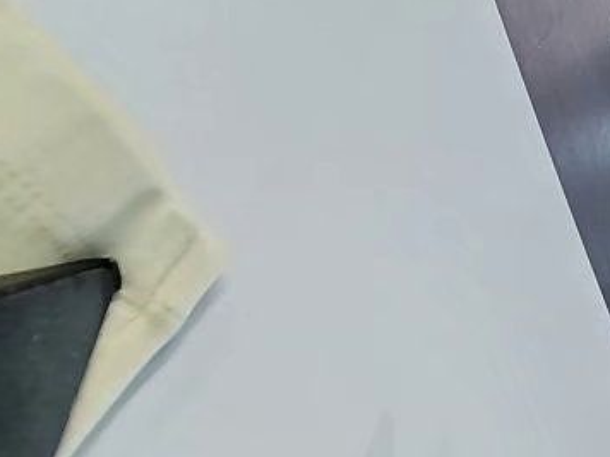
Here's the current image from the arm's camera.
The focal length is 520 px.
<question>What distance is the spot at column 216, row 235 from the camera at?</question>
<answer>11.7 cm</answer>
<question>Estimate how far from the lens the spot at column 36, row 221 is.</question>
<answer>8.9 cm</answer>
<question>Can you tell me which is farther away, the spot at column 228, row 442 or the spot at column 415, row 71?</question>
<answer>the spot at column 415, row 71</answer>
<question>Tell me: the spot at column 211, row 382 or the spot at column 489, row 120, which is nearer the camera?</question>
<answer>the spot at column 211, row 382</answer>
